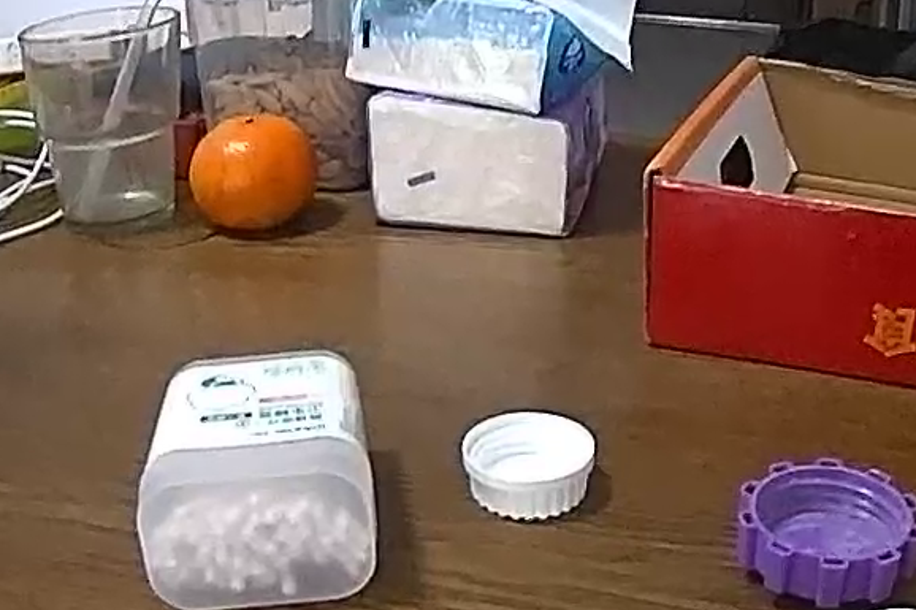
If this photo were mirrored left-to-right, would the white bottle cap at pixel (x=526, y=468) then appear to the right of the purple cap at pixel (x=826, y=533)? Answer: yes
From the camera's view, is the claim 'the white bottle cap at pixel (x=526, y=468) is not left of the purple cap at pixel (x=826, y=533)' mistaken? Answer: yes
